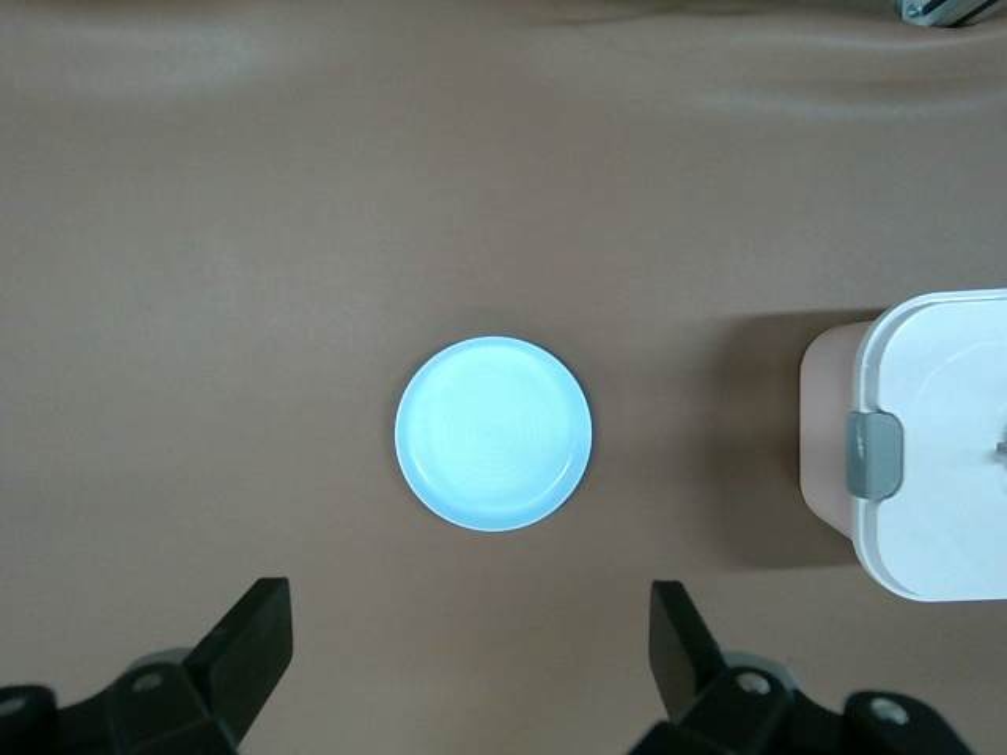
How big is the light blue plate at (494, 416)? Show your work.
True size ≈ 18.6 cm
Opposite edges: (395, 434), (590, 434)
Size in pixels = 590 - 395 = 195 px
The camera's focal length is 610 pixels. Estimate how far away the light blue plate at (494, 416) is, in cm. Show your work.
Depth = focal length · true size / size in pixels = 610 · 18.6 / 195 = 58.2 cm
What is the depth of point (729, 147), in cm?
58.1
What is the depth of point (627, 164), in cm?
57.9
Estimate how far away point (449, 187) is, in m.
0.57
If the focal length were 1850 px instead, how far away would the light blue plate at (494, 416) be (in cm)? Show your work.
Depth = focal length · true size / size in pixels = 1850 · 18.6 / 195 = 176.5 cm
